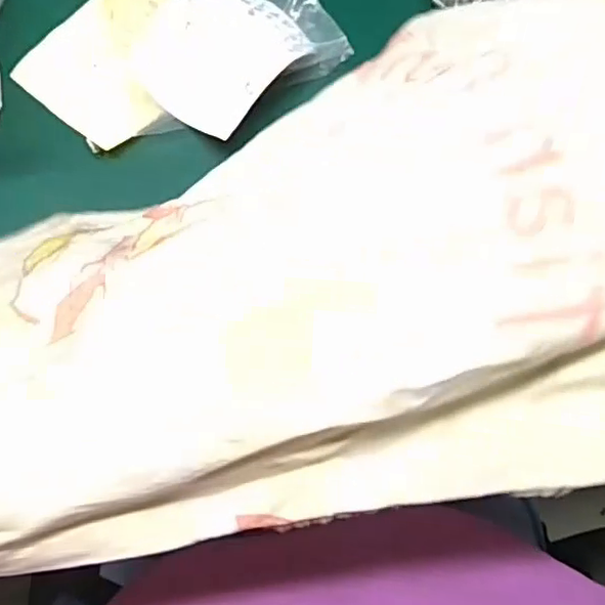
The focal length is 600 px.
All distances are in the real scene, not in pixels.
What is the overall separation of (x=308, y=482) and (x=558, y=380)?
88mm

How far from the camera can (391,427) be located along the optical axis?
19.3cm

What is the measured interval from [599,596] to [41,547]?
0.243 metres

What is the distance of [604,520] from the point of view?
20.34 inches

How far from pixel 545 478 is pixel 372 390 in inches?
2.43

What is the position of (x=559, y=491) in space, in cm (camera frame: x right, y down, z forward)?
(7.9, 5.8, 18.1)

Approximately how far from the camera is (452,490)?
184 mm

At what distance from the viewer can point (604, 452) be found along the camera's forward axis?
0.602ft

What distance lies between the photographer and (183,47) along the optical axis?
1.311 ft

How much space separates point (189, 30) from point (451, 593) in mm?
371

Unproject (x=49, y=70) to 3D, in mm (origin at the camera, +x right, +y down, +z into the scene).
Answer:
(-168, -155, 405)

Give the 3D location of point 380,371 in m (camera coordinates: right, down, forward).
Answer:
(0.024, 0.021, 0.179)

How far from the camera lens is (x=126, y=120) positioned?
0.395 meters

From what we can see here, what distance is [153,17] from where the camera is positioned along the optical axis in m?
0.407

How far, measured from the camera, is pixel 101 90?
401 mm

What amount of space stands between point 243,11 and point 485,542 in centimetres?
36.0

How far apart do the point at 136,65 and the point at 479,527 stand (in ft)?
1.193

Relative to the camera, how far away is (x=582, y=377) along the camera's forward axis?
19.4cm
